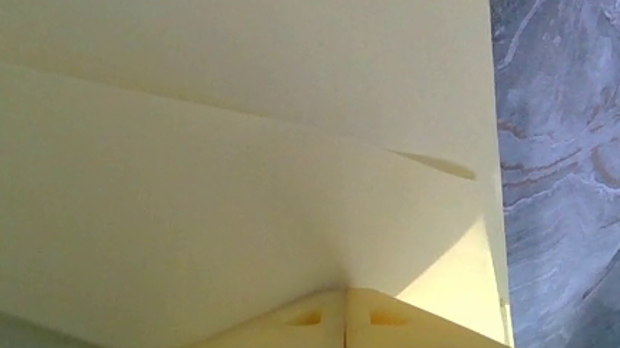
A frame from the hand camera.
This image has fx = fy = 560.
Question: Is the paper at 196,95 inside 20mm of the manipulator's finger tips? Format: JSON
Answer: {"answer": false}

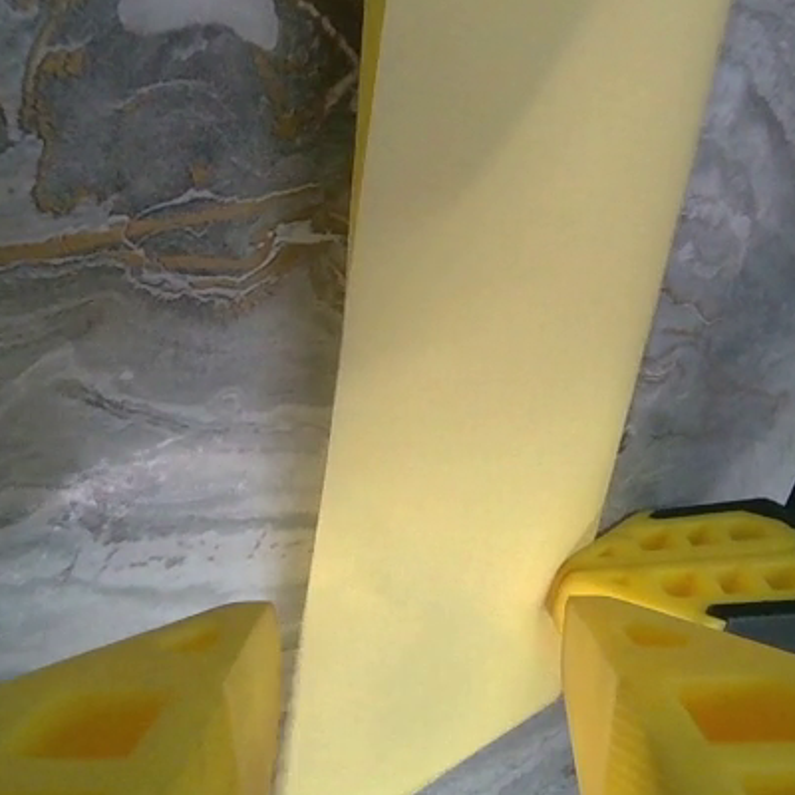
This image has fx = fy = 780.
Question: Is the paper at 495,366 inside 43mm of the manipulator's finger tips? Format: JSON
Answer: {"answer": false}

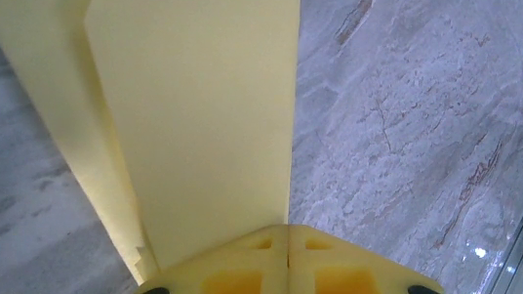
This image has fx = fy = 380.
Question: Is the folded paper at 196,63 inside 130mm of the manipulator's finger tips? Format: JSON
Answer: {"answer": true}

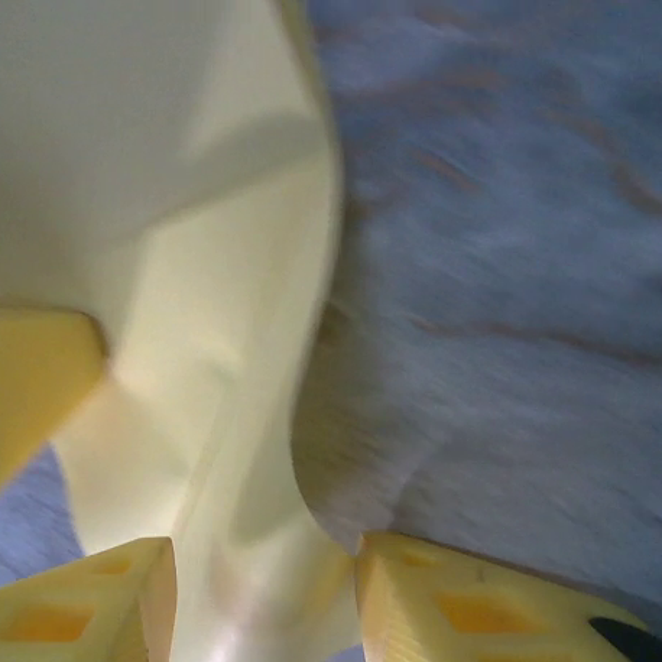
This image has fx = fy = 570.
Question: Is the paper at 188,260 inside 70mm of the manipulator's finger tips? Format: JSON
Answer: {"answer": true}

